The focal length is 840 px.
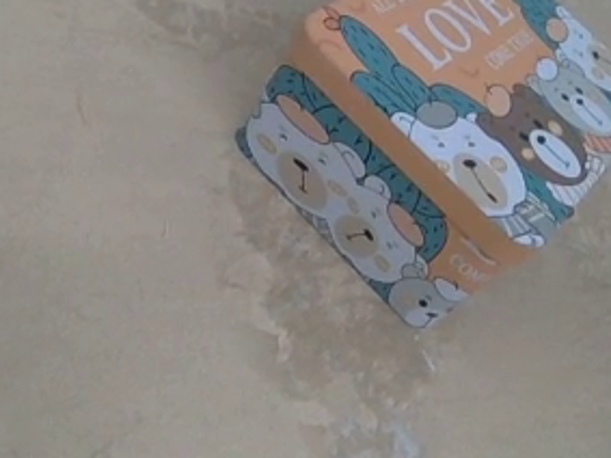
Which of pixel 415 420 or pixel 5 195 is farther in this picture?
pixel 415 420

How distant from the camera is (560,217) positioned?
0.342 meters

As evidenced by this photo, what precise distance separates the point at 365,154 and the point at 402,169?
1.8 centimetres

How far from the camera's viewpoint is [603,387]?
0.411 m

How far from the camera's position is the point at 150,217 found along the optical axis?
1.110ft

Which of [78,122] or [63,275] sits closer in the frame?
[63,275]

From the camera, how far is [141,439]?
284 millimetres

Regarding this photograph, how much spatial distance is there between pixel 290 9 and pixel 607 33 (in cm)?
28.0

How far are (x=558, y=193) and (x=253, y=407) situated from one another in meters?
0.150

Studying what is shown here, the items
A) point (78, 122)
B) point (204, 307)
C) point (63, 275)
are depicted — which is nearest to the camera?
point (63, 275)

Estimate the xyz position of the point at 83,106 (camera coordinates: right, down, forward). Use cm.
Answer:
(-9.5, -5.2, 35.3)

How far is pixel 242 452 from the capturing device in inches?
11.82

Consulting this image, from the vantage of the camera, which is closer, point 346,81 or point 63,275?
point 63,275

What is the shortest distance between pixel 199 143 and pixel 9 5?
0.105m

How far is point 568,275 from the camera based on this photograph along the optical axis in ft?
1.465

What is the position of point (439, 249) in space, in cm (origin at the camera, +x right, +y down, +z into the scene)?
(5.3, 0.8, 34.3)

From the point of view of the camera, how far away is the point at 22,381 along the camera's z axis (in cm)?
27.5

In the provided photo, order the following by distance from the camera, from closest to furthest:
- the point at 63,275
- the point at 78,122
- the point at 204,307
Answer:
1. the point at 63,275
2. the point at 204,307
3. the point at 78,122

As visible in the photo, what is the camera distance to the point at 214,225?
13.83 inches

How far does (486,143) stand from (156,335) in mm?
152

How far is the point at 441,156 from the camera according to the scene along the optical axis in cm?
32.7

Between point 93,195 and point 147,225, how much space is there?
0.081 ft

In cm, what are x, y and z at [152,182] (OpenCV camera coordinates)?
(-6.4, -1.9, 34.8)
